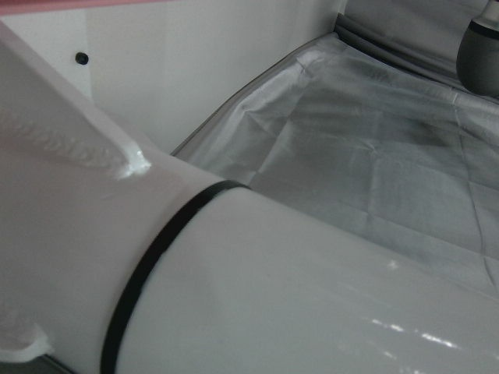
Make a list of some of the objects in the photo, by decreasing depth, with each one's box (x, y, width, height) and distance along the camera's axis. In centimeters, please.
- silver fabric sheet: [177, 34, 322, 263]; 70.0 cm
- grey rounded object: [457, 21, 42, 76]; 68.7 cm
- black round knob: [75, 52, 15, 13]; 31.8 cm

